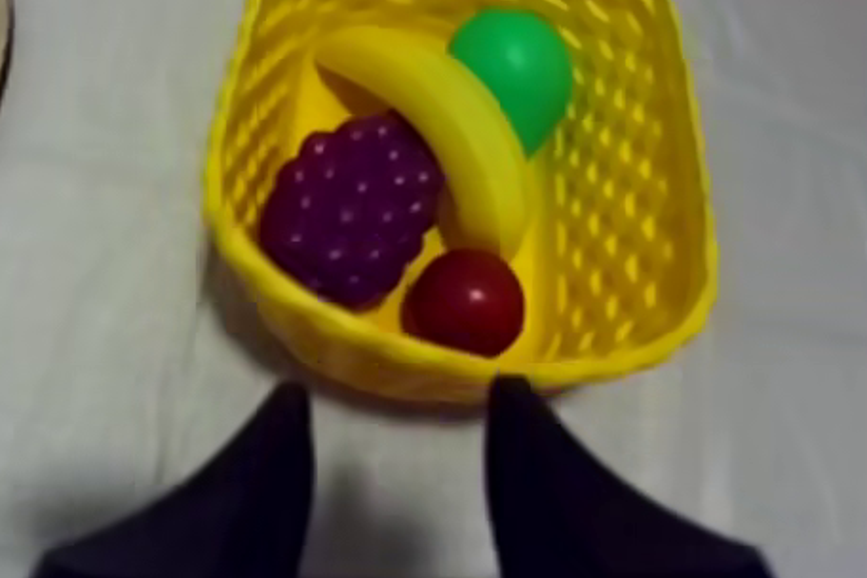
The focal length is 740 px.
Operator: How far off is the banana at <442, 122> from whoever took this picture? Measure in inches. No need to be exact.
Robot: 12 in
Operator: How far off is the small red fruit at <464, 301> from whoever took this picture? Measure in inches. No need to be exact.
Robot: 11 in
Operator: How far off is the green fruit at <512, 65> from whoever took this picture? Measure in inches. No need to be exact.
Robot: 13 in
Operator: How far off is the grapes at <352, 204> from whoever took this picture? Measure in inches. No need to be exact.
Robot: 11 in
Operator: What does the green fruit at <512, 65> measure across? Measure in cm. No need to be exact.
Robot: 6 cm
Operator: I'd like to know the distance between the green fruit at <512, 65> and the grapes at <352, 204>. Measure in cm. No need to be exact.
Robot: 10 cm
